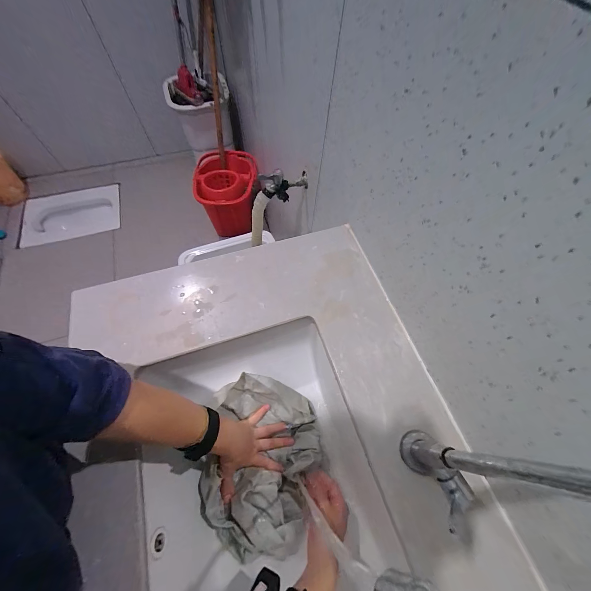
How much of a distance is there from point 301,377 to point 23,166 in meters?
2.137

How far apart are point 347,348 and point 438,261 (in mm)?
187

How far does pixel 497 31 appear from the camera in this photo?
194 millimetres

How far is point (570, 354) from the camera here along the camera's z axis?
0.206 meters

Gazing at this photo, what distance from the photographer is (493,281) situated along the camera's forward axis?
0.833ft

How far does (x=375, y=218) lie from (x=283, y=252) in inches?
6.86

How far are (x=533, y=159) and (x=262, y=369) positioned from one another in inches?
18.74

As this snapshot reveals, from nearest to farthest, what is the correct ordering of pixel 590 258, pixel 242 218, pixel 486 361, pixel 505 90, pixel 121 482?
pixel 590 258, pixel 505 90, pixel 486 361, pixel 121 482, pixel 242 218

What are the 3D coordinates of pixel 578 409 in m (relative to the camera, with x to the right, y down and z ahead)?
(0.237, 0.096, 0.213)

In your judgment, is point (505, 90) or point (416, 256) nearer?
point (505, 90)

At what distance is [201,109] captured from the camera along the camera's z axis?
51.99 inches

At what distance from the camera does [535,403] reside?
246mm

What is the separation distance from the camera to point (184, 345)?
0.405 metres

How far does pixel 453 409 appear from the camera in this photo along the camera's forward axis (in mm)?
367

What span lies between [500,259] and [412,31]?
0.247m

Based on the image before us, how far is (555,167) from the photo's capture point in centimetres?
18.2

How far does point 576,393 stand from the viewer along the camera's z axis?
21.1cm

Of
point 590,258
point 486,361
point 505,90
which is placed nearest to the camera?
point 590,258

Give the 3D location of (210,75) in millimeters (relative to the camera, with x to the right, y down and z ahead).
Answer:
(-447, -1154, 1328)

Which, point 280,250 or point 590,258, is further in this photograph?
point 280,250

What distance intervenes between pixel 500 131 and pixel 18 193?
231.4 centimetres

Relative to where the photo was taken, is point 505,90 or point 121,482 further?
point 121,482

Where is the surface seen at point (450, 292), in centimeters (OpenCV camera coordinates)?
(18.9, -0.3, 30.9)
